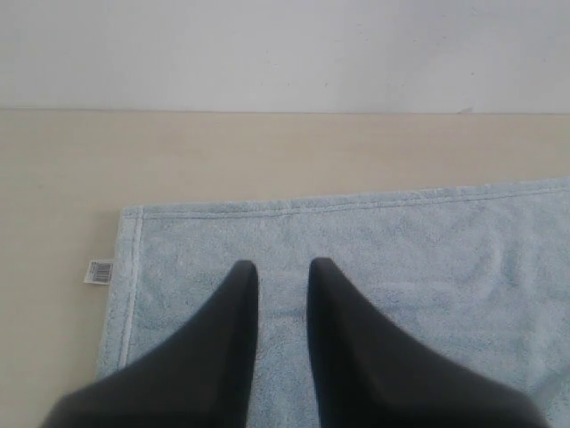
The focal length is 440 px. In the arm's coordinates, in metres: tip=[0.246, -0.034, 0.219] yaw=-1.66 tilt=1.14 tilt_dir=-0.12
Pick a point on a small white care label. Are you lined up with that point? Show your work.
Small white care label: at (99, 270)
Where the gripper would land, going straight down: below the picture
Offset right in the picture ≈ -0.152 m
Offset up in the picture ≈ 0.173 m
Picture right, in the arm's axes = (cos(yaw), sin(yaw)) = (cos(-1.66), sin(-1.66)) = (-0.089, -0.996)
Picture up, in the arm's axes = (-sin(yaw), cos(yaw)) = (0.996, -0.089)
Move = offset right × picture right + offset up × picture up = -0.152 × (-0.089, -0.996) + 0.173 × (0.996, -0.089) = (0.186, 0.136) m
Goal = tip + move = (0.246, -0.034) + (0.186, 0.136) = (0.432, 0.102) m
Length of the move = √(0.186² + 0.136²) = 0.230 m
Lined up (within 0.02 m)? 0.230 ≥ 0.02, so no
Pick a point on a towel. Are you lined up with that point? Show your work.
Towel: at (401, 242)
Where the gripper would land, going straight down: below the picture
Offset right in the picture ≈ 0.136 m
Offset up in the picture ≈ 0.217 m
Picture right, in the arm's axes = (cos(yaw), sin(yaw)) = (cos(-1.66), sin(-1.66)) = (-0.089, -0.996)
Picture up, in the arm's axes = (-sin(yaw), cos(yaw)) = (0.996, -0.089)
Move = offset right × picture right + offset up × picture up = 0.136 × (-0.089, -0.996) + 0.217 × (0.996, -0.089) = (0.204, -0.155) m
Goal = tip + move = (0.246, -0.034) + (0.204, -0.155) = (0.450, -0.189) m
Length of the move = √(0.204² + (-0.155)²) = 0.256 m
Lined up (within 0.02 m)? 0.256 ≥ 0.02, so no
